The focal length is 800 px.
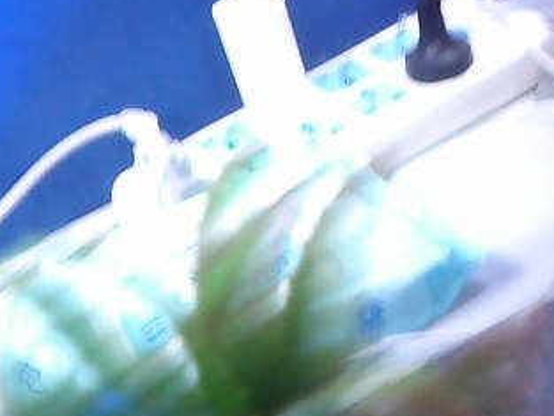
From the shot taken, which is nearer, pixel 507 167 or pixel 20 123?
pixel 507 167

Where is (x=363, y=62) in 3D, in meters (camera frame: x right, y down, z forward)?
(0.054, -0.091, 0.522)

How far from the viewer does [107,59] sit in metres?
0.50

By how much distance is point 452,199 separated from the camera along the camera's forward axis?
0.45 m

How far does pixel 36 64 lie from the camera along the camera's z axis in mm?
487

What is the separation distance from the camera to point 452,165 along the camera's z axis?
0.47 metres

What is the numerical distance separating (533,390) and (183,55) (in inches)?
12.40

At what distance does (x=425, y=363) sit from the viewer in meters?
0.35

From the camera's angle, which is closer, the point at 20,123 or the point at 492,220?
the point at 492,220

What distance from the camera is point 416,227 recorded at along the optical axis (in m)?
0.38

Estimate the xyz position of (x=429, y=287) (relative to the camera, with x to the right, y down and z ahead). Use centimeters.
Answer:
(6.8, 3.6, 36.6)

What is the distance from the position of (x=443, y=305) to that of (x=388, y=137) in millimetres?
125

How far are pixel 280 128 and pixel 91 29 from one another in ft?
0.42

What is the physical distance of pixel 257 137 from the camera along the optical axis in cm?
49.0

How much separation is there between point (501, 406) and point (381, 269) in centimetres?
8.0

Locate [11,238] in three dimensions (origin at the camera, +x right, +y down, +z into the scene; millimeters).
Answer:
(-177, 20, 527)

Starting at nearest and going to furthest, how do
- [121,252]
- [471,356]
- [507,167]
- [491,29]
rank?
1. [471,356]
2. [121,252]
3. [507,167]
4. [491,29]

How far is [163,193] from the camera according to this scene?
18.68 inches

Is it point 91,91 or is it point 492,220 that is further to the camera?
point 91,91

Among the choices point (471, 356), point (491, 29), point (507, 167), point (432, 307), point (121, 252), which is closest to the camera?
point (471, 356)

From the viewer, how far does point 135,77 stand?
1.694ft

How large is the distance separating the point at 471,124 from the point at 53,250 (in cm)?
27.5

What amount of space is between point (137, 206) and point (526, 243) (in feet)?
0.72
